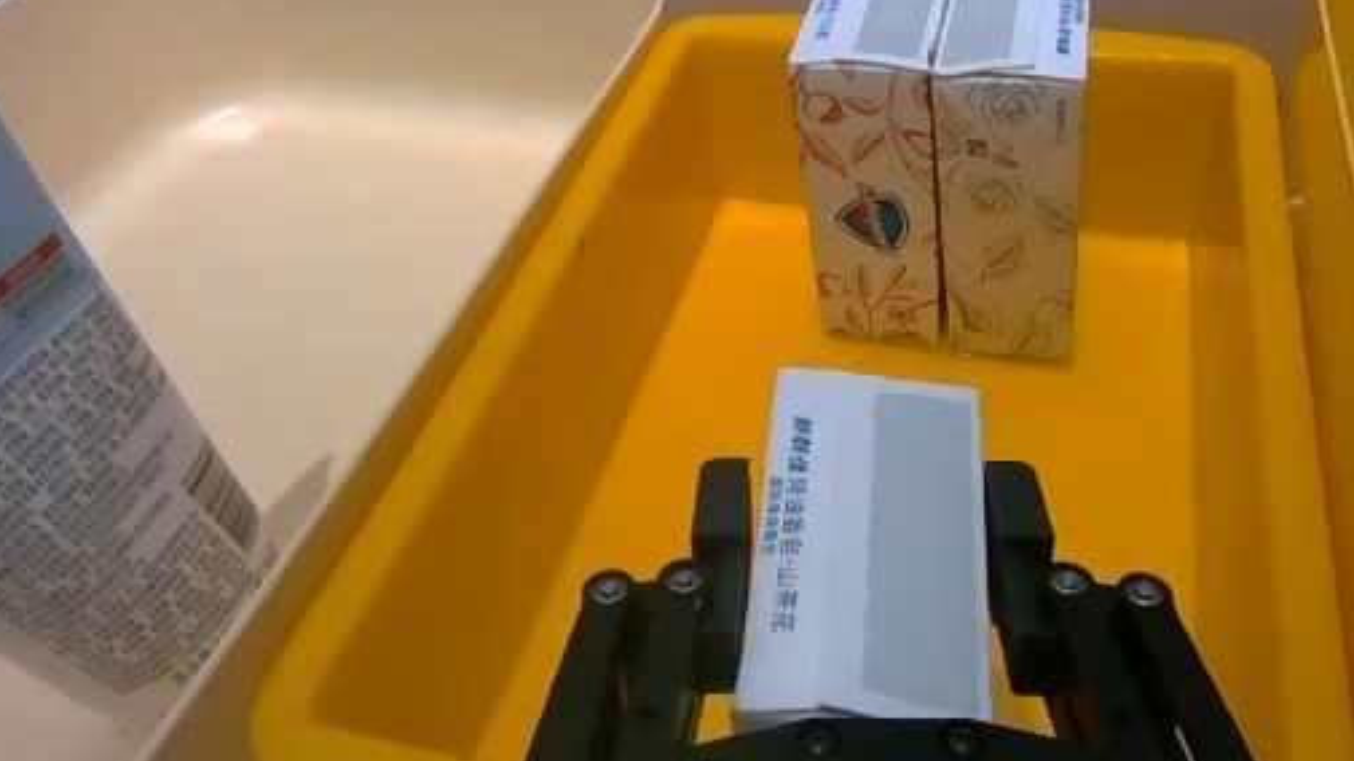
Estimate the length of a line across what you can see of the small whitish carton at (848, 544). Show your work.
Physical span ≈ 3.3 cm
Edges: (758, 547), (986, 540)
Span in the image = √((986 - 758)² + (547 - 540)²) = 228 px
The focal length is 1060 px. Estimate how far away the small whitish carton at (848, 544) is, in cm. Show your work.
Depth = focal length × physical span / span in the image = 1060 × 3.3 / 228 = 15.3 cm
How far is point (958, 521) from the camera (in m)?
0.156
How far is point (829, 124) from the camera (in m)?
0.264
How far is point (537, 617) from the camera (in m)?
0.261
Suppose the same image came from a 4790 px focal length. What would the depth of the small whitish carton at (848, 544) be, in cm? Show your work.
Depth = focal length × physical span / span in the image = 4790 × 3.3 / 228 = 69.3 cm
